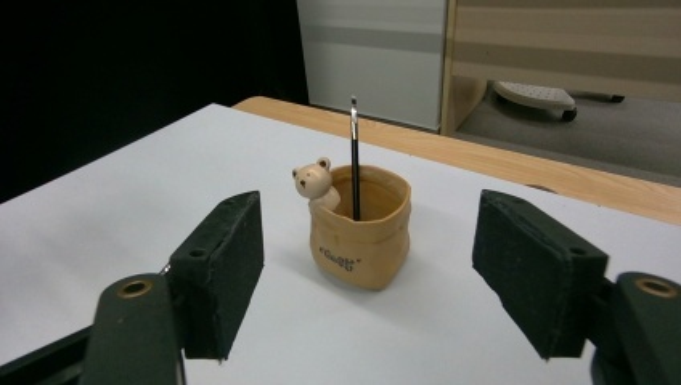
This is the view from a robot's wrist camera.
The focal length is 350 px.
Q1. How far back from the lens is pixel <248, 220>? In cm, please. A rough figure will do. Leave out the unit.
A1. 9

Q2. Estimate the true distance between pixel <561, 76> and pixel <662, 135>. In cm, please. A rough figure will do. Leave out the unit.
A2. 69

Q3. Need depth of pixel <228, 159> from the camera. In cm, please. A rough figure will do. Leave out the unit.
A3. 48

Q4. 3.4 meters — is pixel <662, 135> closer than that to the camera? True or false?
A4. True.

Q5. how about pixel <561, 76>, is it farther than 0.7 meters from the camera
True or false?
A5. True.

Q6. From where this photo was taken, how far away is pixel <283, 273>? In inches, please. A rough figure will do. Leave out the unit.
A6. 12

